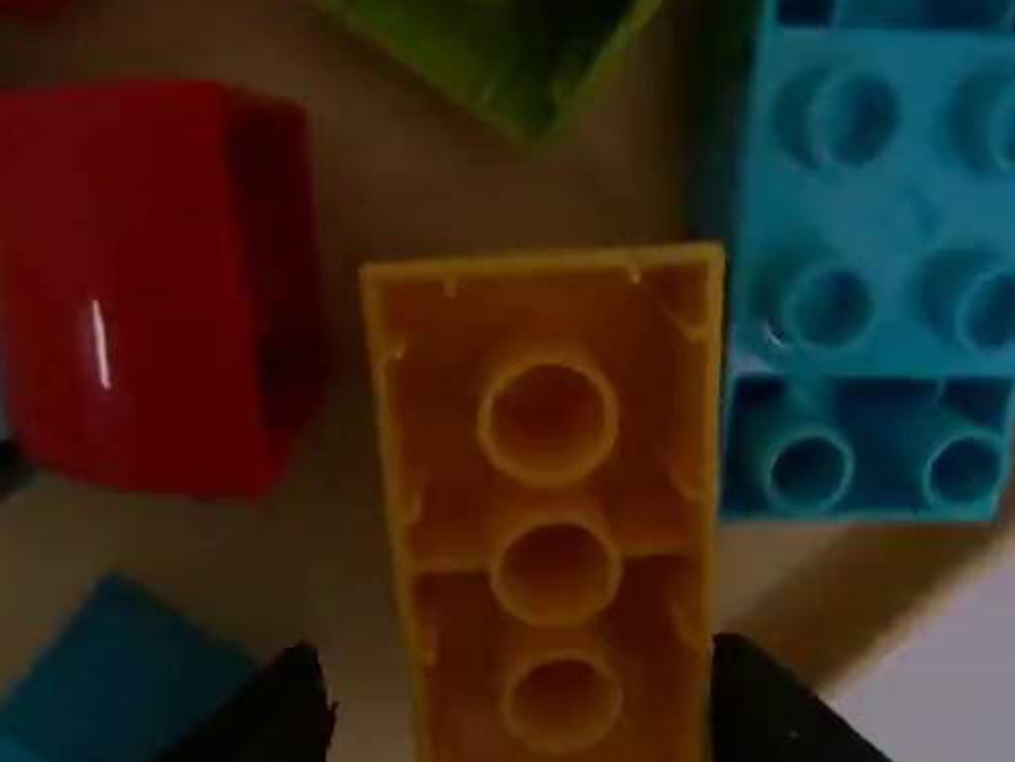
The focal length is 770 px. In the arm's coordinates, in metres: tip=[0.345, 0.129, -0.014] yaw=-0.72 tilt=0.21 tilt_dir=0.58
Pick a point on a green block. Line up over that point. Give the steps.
Green block: pixel (510, 14)
Where the gripper would land: (520, 682)
Gap right in the image ≈ 0.000 m
Gap up in the image ≈ 0.074 m
Image right, in the arm's axes = (cos(yaw), sin(yaw)) = (cos(-0.72), sin(-0.72)) = (0.752, -0.659)
Image up, in the arm's axes = (-sin(yaw), cos(yaw)) = (0.659, 0.752)
Move = gap right × image right + gap up × image up = 0.000 × (0.752, -0.659) + 0.074 × (0.659, 0.752) = (0.049, 0.056) m
Target = tip + move = (0.345, 0.129) + (0.049, 0.056) = (0.394, 0.185) m
Distance to move = √(0.049² + 0.056²) = 0.074 m
Lined up before moving (within 0.02 m)? 0.074 ≥ 0.02, so no
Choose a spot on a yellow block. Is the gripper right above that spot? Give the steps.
Yellow block: pixel (546, 383)
Where the gripper would land: (520, 682)
Gap right in the image ≈ 0.001 m
Gap up in the image ≈ 0.041 m
Image right, in the arm's axes = (cos(yaw), sin(yaw)) = (cos(-0.72), sin(-0.72)) = (0.752, -0.659)
Image up, in the arm's axes = (-sin(yaw), cos(yaw)) = (0.659, 0.752)
Move = gap right × image right + gap up × image up = 0.001 × (0.752, -0.659) + 0.041 × (0.659, 0.752) = (0.028, 0.030) m
Target = tip + move = (0.345, 0.129) + (0.028, 0.030) = (0.373, 0.159) m
Distance to move = √(0.028² + 0.030²) = 0.041 m
Lined up (within 0.02 m)? 0.041 ≥ 0.02, so no
